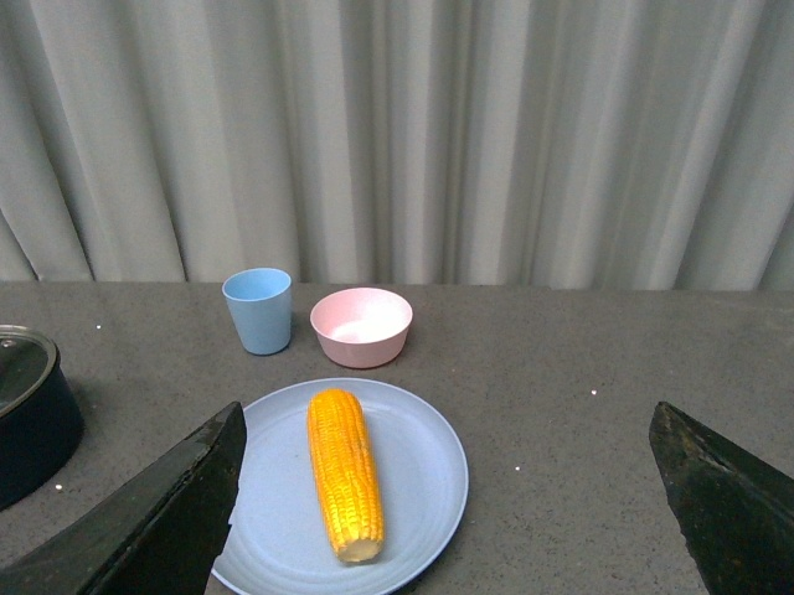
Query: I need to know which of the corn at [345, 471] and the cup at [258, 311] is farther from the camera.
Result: cup
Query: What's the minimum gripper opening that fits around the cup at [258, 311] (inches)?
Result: 2.7
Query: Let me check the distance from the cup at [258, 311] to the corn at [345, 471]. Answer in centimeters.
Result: 23.2
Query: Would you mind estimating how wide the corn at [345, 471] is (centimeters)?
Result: 4.7
